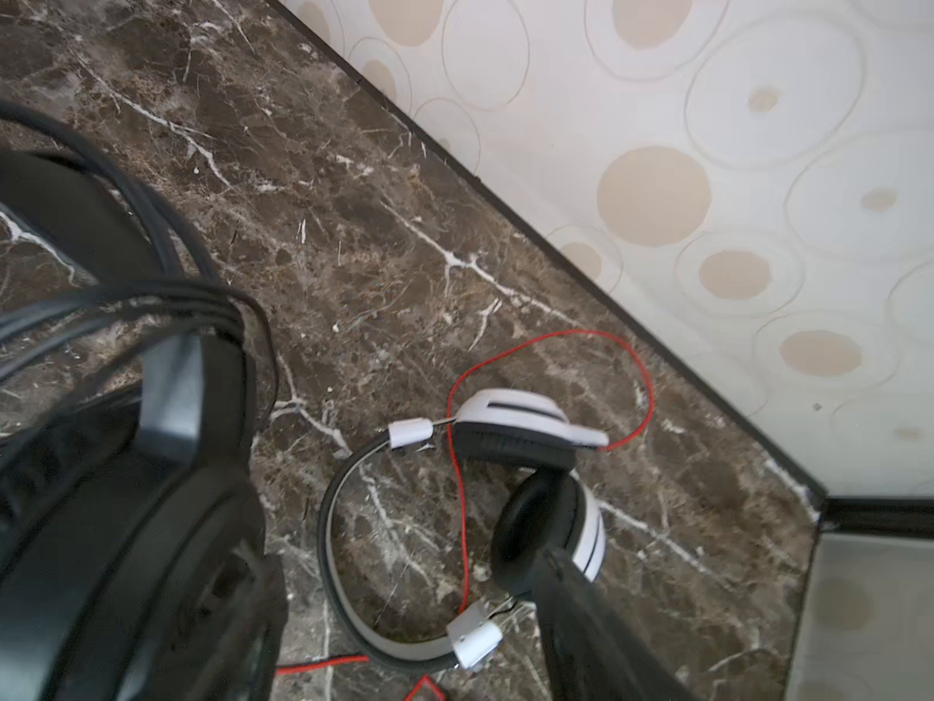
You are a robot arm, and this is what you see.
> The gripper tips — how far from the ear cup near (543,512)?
22 cm from the fingertips.
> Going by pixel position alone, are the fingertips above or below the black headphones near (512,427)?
The fingertips appear below the black headphones near (512,427) in the image.
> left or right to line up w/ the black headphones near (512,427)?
Going by the photo, right.
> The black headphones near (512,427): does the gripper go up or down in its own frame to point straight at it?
Shift down.
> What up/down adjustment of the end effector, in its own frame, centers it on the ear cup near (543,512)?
You'd move 14 cm down.
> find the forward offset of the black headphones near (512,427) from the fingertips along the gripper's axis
About 17 cm, forward only.
